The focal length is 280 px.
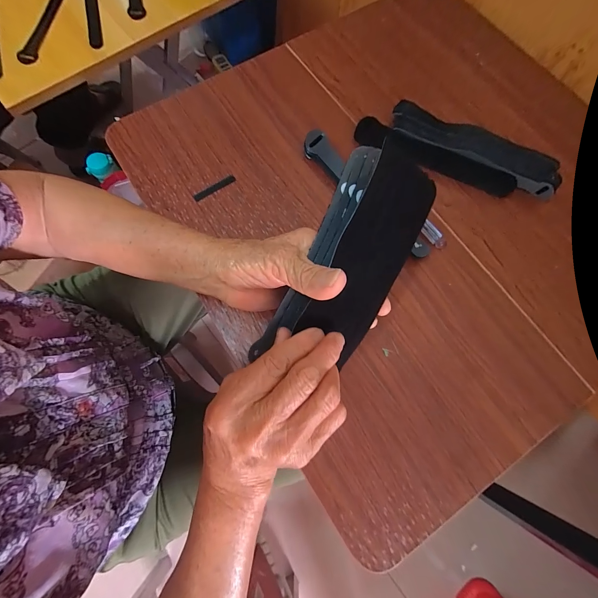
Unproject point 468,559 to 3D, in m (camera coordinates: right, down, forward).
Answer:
(0.423, 0.650, 0.699)

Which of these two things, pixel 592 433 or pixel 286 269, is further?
pixel 592 433

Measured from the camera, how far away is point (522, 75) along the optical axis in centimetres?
40.8

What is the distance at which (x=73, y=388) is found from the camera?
237 millimetres

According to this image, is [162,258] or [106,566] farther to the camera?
[106,566]

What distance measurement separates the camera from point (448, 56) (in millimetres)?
401

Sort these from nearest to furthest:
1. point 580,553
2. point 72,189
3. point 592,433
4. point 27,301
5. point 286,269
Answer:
point 286,269
point 27,301
point 72,189
point 580,553
point 592,433

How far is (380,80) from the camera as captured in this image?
1.272ft

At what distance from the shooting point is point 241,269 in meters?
0.203

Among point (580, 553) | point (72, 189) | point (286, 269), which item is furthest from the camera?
point (580, 553)

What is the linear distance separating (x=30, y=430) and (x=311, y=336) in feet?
0.680

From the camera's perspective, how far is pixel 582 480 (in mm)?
776

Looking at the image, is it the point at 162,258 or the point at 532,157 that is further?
the point at 532,157

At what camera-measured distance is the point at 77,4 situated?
1.544ft

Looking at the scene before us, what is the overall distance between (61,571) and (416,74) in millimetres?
623

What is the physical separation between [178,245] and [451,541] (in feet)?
3.190

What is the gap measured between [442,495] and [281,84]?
52.0 centimetres

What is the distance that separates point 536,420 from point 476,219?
0.751 feet

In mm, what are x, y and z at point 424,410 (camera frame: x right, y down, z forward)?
(125, 111, 279)

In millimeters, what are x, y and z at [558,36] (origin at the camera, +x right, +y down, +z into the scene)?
(369, -373, 398)

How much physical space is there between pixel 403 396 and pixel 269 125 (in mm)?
370

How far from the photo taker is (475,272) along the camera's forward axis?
319 millimetres

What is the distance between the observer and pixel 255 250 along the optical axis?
0.202m
